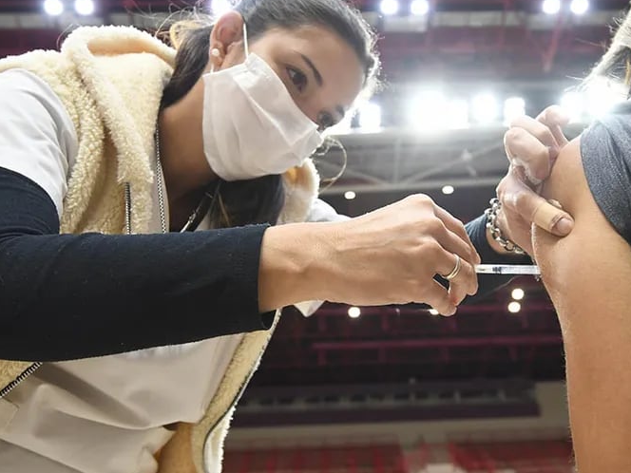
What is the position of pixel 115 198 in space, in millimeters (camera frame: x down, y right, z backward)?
(-56, -299, -1034)

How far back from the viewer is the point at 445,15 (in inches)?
223

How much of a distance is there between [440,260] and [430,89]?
198 inches

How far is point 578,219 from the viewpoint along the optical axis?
73 cm

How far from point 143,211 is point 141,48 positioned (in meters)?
0.39

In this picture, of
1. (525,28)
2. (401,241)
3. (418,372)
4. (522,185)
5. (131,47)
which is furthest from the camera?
(418,372)

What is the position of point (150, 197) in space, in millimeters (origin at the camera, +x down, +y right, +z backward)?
(-62, -257, -1074)

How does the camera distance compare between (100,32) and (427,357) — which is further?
(427,357)

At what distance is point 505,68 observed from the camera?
568cm

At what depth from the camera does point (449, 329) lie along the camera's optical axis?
8.64 meters

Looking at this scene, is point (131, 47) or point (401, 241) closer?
point (401, 241)

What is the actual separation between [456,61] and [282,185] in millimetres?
4830

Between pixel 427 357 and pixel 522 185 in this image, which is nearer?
pixel 522 185

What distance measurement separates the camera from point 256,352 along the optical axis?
1215 mm

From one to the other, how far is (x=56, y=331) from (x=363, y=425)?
28.9 feet

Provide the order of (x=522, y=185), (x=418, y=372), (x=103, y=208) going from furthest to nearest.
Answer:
(x=418, y=372) → (x=103, y=208) → (x=522, y=185)

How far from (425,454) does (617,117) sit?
8.44 m

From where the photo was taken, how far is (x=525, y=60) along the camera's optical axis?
5.75m

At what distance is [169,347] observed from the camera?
1.09 m

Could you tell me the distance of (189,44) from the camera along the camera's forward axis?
1.36m

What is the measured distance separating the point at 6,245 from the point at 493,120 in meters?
5.14

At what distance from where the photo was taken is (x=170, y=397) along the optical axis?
42.9 inches

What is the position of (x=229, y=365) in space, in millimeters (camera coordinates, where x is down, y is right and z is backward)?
(228, -152, -1209)
